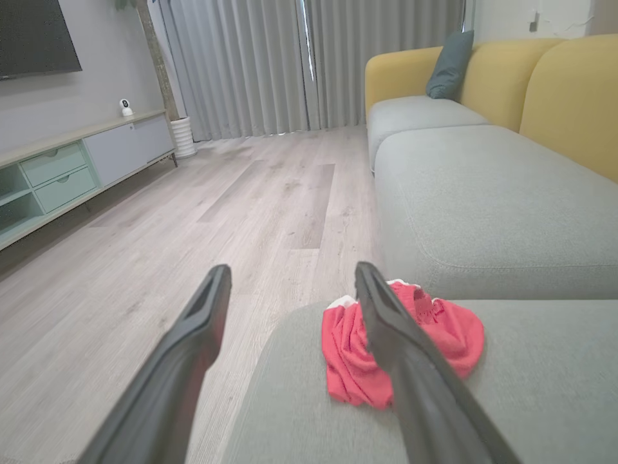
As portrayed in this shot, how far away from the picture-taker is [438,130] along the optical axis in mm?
1405

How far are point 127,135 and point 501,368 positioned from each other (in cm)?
260.5

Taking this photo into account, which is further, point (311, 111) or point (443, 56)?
point (311, 111)

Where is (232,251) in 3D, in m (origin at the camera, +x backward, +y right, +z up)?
(-1.404, -0.348, -0.089)

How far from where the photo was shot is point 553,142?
1.18m

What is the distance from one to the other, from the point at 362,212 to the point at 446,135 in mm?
508

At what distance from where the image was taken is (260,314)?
1.02 m

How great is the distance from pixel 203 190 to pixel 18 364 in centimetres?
149.3

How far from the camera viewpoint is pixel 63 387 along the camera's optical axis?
0.82m

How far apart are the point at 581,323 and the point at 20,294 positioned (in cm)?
183.8

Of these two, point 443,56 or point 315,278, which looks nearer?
point 315,278

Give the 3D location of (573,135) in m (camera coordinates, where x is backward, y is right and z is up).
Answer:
(-1.057, 0.868, 0.318)

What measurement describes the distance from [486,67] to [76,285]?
91.33 inches

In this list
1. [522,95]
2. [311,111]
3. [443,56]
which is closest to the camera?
[522,95]

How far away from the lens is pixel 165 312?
107.2cm

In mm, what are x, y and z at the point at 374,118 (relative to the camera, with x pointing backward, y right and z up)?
(-2113, 425, 743)

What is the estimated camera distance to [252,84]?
11.654ft

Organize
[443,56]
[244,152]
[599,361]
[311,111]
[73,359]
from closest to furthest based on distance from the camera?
[599,361]
[73,359]
[443,56]
[244,152]
[311,111]

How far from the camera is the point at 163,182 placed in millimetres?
2526

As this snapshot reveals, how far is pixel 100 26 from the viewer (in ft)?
8.06

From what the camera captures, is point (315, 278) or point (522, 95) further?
point (522, 95)

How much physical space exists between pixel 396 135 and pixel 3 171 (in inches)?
77.18

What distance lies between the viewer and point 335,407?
13.16 inches
